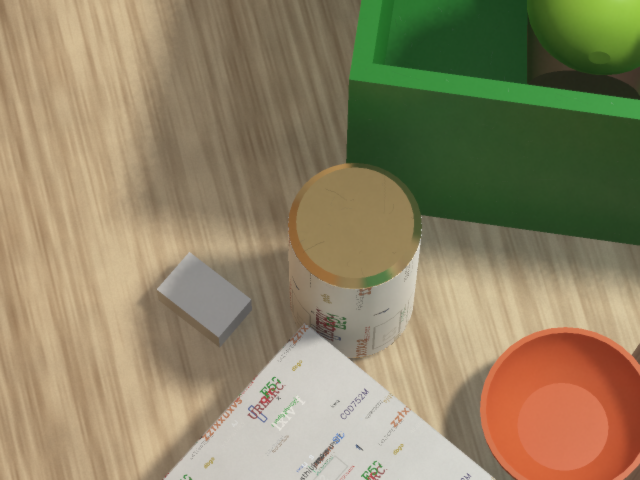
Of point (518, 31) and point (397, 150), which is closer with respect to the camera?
point (397, 150)

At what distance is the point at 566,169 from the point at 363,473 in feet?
0.606

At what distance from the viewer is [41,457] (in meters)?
1.365

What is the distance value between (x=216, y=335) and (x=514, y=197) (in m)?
0.172

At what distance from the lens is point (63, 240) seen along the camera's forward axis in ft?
4.613

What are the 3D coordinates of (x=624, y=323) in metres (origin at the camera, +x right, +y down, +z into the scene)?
(0.163, 0.045, 1.391)

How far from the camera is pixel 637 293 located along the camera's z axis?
1397mm

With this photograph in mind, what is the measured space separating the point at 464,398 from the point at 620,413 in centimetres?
8.2

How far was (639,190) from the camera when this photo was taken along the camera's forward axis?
1331 millimetres

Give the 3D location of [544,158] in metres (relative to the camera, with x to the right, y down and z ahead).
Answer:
(0.113, -0.041, 1.310)

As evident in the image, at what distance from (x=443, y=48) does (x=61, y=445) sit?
0.305m

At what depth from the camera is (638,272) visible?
140.1 centimetres

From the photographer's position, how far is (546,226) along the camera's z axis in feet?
4.591

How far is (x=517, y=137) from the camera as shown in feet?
4.232

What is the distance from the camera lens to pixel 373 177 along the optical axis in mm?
1288

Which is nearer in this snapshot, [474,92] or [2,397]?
[474,92]

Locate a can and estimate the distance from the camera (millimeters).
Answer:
(354,257), 1274 millimeters

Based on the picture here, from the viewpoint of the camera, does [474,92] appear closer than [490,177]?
Yes
